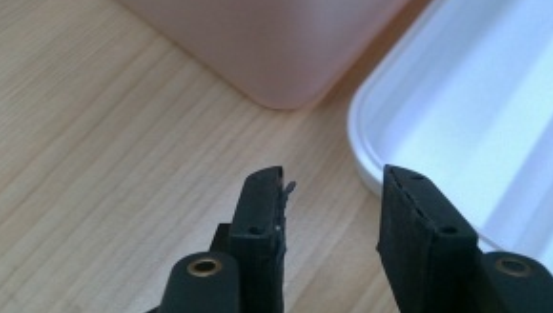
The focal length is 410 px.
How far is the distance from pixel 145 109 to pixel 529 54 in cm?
17.2

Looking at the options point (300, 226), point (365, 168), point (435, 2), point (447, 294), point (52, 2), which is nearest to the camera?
point (447, 294)

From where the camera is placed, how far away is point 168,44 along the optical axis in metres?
0.20

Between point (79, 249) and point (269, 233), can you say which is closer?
point (269, 233)

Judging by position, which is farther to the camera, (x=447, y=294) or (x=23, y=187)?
(x=23, y=187)

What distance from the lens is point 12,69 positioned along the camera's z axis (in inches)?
7.73

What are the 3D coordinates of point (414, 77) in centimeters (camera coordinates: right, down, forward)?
(6.1, -3.5, 18.1)

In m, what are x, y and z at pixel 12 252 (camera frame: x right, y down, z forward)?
(-0.103, 0.038, 0.162)

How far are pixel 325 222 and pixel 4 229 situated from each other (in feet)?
0.42

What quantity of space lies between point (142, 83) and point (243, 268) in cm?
13.9

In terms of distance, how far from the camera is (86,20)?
20.6cm

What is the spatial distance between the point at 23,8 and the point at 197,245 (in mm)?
152

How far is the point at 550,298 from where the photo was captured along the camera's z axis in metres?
0.06

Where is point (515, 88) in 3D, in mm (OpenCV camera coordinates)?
(104, -29, 177)

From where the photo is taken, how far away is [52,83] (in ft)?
0.63

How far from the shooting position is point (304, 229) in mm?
160

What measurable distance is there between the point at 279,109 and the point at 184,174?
0.05 m

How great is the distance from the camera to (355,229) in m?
0.16

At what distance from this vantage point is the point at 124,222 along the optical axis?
6.48 inches

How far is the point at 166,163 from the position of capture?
0.17 m

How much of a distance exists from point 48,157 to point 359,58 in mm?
142

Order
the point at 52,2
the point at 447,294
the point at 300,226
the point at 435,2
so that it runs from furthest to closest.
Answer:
the point at 52,2 > the point at 435,2 > the point at 300,226 > the point at 447,294

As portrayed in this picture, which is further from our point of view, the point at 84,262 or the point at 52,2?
the point at 52,2
